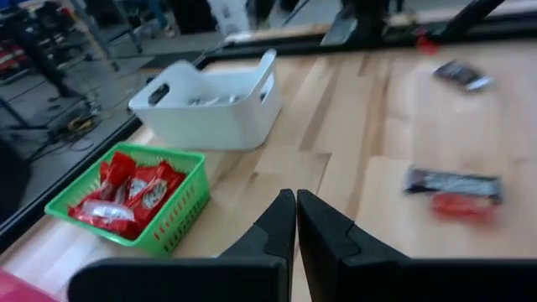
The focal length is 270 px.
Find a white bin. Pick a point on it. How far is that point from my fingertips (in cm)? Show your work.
Where the fingertips would meet: at (296, 200), depth: about 11.0 cm
White bin: at (210, 106), depth: about 32.1 cm
Forward = object depth - fingertip depth = 32.1 - 11.0 = 21.1 cm
Right of the fingertips: about -8.2 cm
Down from the fingertips: about -7.5 cm
Total distance = sqrt(forward^2 + right^2 + down^2) = sqrt(21.1^2 + (-8.2)^2 + (-7.5)^2) = 23.8 cm
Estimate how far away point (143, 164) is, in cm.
34.2
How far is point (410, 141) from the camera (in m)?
0.312
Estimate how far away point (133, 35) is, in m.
4.299
